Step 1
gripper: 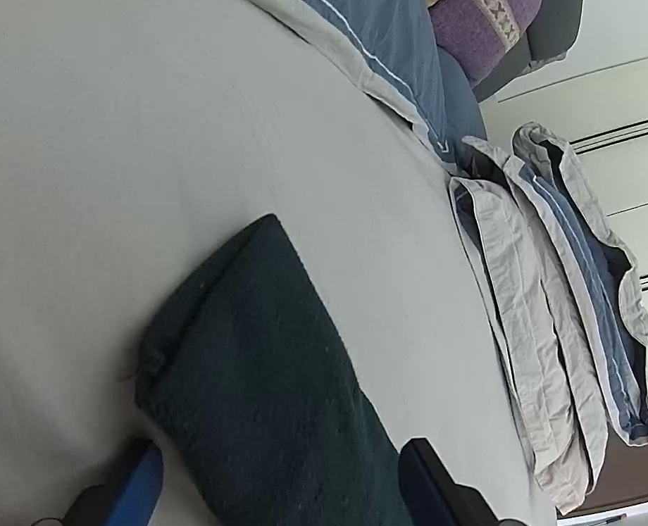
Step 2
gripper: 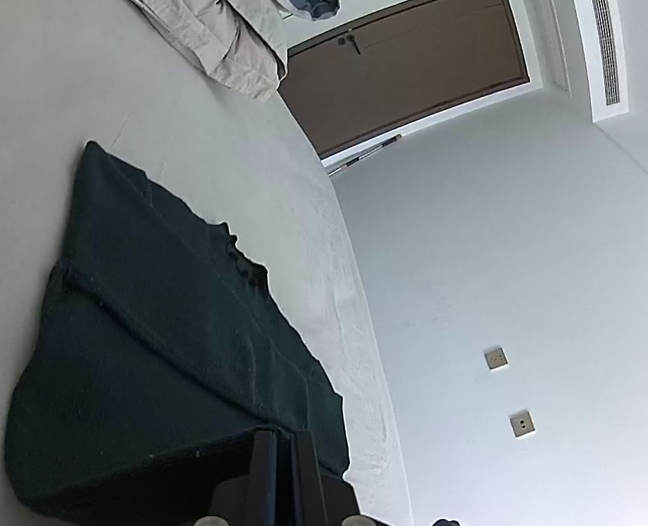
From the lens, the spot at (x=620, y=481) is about 125 cm away.
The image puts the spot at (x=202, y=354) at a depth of 35 cm.
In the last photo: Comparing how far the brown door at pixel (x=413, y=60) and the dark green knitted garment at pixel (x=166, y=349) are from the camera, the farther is the brown door.
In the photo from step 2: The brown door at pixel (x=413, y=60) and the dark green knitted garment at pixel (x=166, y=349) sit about 305 cm from each other.
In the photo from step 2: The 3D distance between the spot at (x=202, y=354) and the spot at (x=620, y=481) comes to 173 cm.
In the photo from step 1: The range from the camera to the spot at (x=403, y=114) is 56 cm.
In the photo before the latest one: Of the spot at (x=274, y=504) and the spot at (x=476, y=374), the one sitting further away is the spot at (x=476, y=374).
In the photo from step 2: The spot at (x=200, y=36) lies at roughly 68 cm from the camera.
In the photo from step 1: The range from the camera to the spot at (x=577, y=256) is 71 cm.
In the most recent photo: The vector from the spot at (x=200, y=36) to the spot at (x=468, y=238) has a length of 197 cm.
